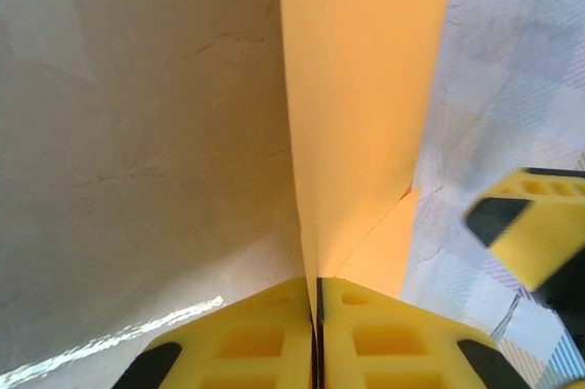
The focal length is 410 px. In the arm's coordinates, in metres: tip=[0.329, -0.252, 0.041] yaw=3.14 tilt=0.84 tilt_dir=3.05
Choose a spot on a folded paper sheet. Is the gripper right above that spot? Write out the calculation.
Folded paper sheet: pixel (365, 50)
Spot straight below the gripper: (253, 252)
Gap right in the picture ≈ 0.040 m
Gap up in the picture ≈ 0.045 m
Picture right, in the arm's axes = (cos(yaw), sin(yaw)) = (cos(3.14), sin(3.14)) = (-1.000, 0.002)
Picture up, in the arm's axes = (-sin(yaw), cos(yaw)) = (-0.002, -1.000)
Move = gap right × picture right + gap up × picture up = 0.040 × (-1.000, 0.002) + 0.045 × (-0.002, -1.000) = (-0.040, -0.045) m
Goal = tip + move = (0.329, -0.252) + (-0.040, -0.045) = (0.289, -0.297) m
Distance to move = √((-0.040)² + (-0.045)²) = 0.060 m
Lined up (within 0.02 m)? 0.060 ≥ 0.02, so no
